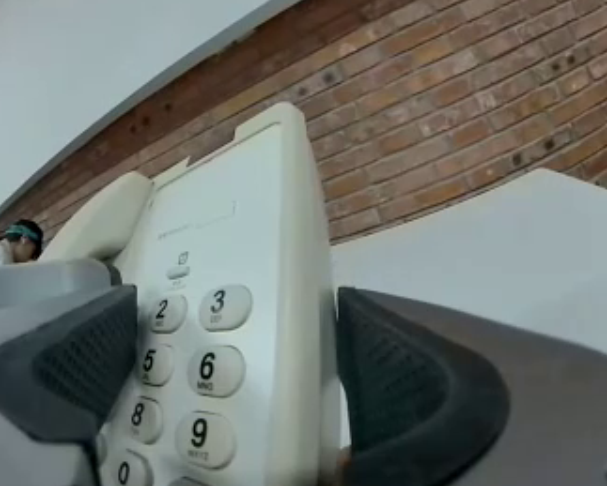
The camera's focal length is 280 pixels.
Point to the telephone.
<222, 351>
